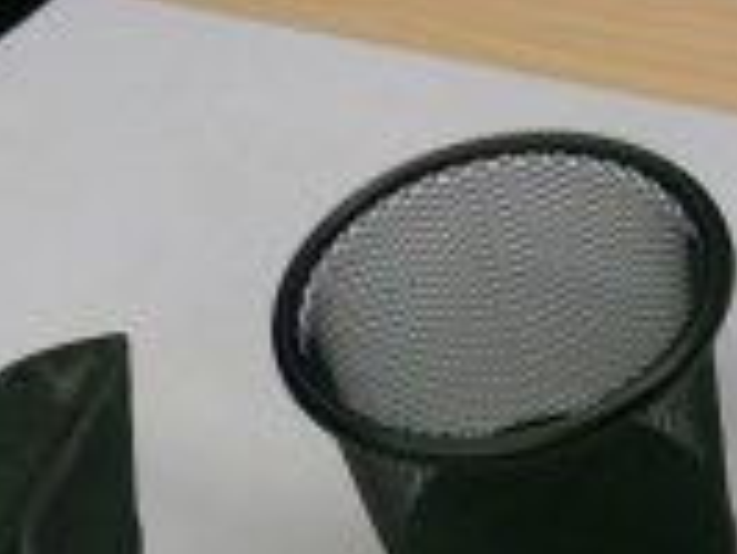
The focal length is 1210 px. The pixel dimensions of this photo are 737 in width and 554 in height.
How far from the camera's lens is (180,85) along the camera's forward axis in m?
0.51

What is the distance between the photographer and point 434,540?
235mm

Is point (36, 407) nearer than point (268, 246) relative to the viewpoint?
Yes

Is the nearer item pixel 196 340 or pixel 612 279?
pixel 612 279

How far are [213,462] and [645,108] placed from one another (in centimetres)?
19.4

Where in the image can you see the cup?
[529, 418]

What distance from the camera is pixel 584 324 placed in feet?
0.94

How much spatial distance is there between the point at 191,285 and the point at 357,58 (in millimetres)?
133

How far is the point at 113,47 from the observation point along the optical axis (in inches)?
21.88

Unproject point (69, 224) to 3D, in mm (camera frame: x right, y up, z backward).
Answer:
(-114, 20, -460)

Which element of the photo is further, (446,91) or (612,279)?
(446,91)

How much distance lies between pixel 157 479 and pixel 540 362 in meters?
0.13

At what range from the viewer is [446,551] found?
237 mm

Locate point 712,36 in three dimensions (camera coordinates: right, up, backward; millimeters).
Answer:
(133, 93, -476)

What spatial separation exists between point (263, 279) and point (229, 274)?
1.4cm

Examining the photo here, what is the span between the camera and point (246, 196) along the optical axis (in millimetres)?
444

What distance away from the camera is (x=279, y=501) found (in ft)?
1.10

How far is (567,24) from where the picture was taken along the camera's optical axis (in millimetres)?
510
